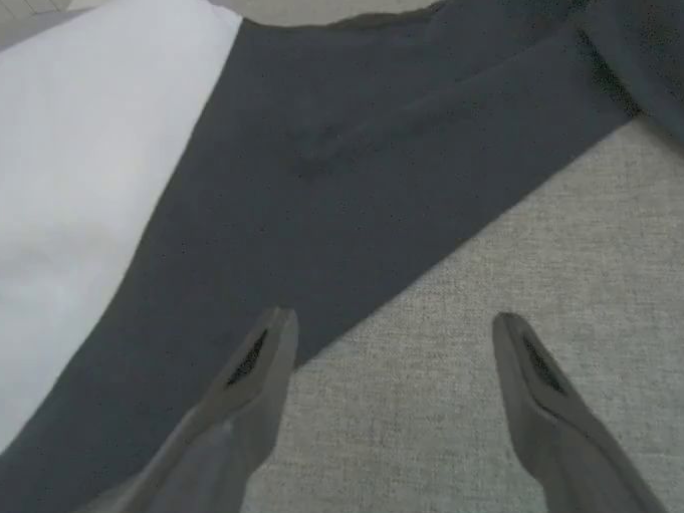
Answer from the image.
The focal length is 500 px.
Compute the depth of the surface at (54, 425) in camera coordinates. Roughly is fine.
16 centimetres
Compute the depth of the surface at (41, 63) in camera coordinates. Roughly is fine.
19 centimetres
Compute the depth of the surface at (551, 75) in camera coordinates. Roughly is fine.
18 centimetres
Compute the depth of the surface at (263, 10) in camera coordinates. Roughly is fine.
27 centimetres
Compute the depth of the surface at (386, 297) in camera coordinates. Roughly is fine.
15 centimetres
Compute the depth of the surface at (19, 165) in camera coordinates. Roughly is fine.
18 centimetres
